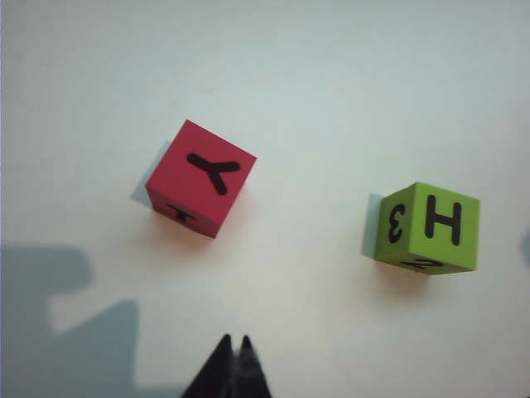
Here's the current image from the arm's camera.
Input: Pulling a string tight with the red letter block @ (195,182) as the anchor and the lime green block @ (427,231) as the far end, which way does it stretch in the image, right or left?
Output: right
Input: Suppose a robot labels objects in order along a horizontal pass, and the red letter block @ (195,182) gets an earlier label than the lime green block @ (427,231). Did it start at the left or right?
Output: left
